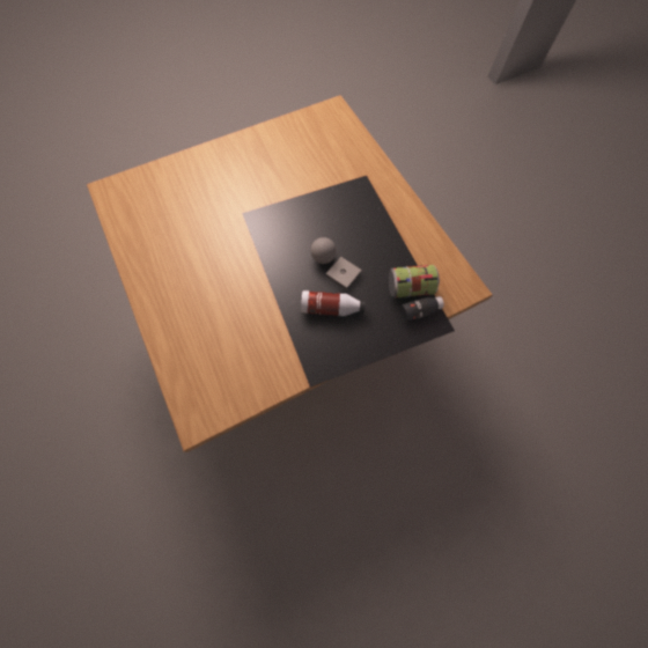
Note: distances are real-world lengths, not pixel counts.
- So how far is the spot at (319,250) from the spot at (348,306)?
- 6.5 inches
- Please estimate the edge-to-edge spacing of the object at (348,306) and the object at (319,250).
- 3.4 inches
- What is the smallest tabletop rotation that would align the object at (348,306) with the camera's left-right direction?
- 5°
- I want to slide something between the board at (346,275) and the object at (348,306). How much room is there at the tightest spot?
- 1.1 inches
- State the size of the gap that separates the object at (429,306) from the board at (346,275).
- 5.4 inches
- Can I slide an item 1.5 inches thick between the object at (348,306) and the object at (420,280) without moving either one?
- yes
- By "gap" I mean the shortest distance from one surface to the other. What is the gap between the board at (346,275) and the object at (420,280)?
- 2.8 inches
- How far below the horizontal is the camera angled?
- 68°
